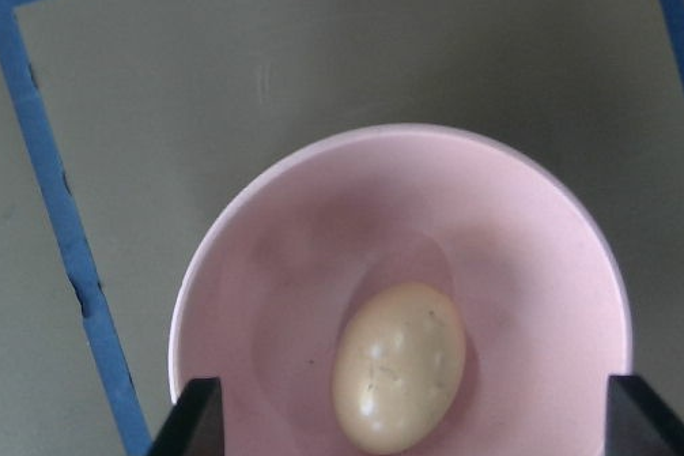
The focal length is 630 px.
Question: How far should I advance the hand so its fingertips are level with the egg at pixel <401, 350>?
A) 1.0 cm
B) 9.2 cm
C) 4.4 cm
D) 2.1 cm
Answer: C

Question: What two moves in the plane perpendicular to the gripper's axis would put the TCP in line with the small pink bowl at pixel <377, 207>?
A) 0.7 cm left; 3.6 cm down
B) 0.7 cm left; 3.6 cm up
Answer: B

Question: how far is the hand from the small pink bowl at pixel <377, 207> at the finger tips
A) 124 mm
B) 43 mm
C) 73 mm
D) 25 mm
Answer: C

